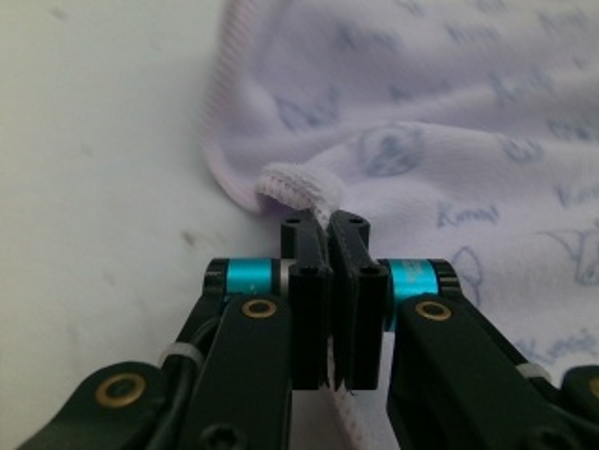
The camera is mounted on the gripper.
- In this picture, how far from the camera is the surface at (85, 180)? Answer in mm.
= 141
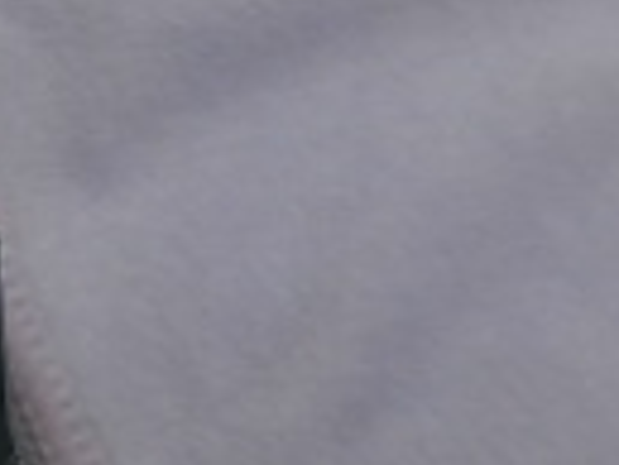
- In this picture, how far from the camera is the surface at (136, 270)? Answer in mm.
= 149
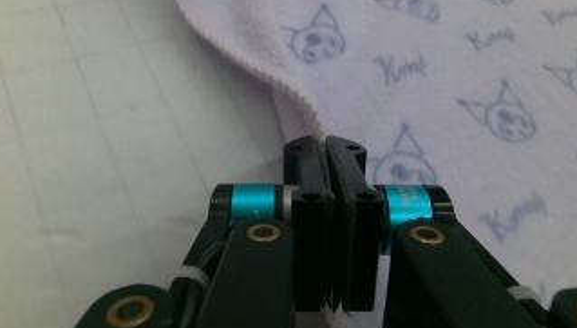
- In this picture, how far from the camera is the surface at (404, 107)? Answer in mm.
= 132
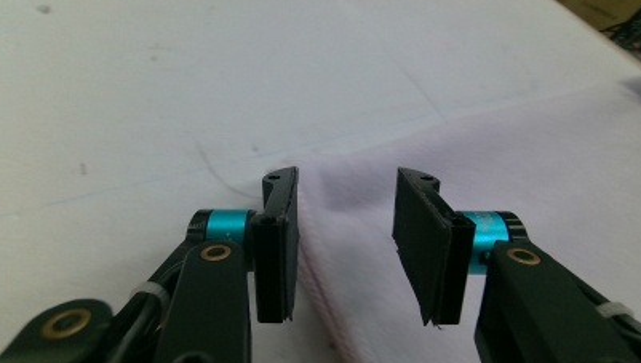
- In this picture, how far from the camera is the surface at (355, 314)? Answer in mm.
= 124
